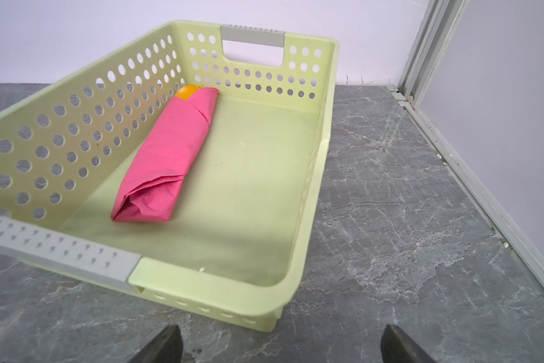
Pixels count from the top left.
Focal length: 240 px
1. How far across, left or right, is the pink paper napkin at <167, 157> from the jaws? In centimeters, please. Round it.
Left by 10 cm.
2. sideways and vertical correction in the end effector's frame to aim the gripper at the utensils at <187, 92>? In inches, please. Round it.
Left by 4 in, up by 3 in.
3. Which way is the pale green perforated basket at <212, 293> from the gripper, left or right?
Left.
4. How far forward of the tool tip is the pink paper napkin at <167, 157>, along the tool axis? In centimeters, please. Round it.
Around 16 cm.
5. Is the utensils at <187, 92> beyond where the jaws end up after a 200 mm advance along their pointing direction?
Yes.
